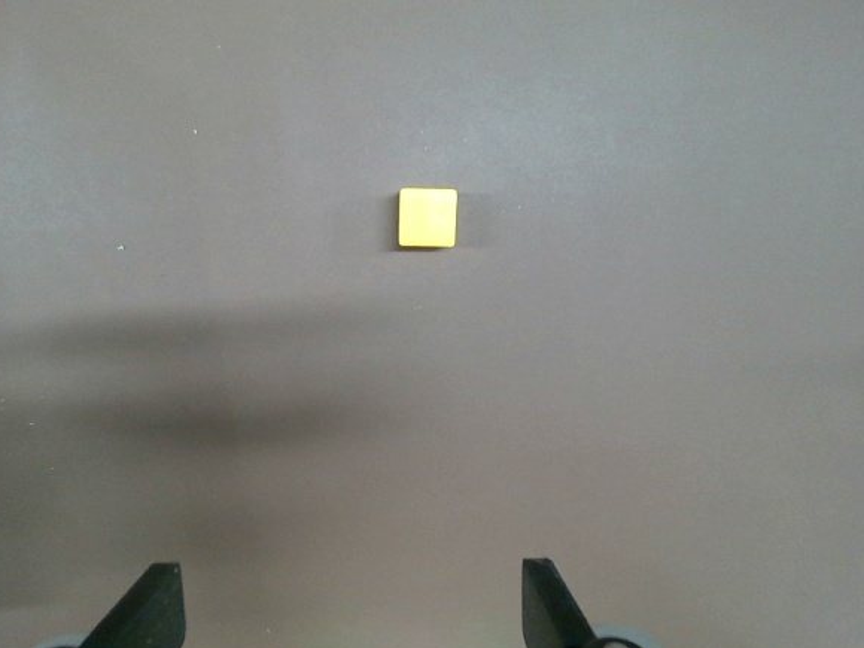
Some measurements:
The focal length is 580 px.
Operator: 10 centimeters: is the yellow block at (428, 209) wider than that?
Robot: No
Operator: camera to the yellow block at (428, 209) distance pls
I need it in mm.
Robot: Roughly 512 millimeters from the viewpoint.
